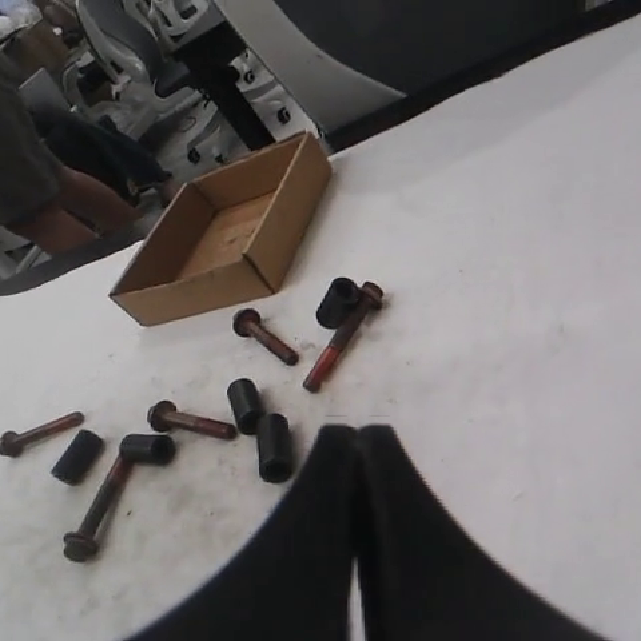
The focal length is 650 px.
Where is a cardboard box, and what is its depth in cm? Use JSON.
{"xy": [219, 250], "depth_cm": 57.1}
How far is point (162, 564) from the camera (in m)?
0.340
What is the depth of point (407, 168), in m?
0.498
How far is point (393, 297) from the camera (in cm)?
39.6
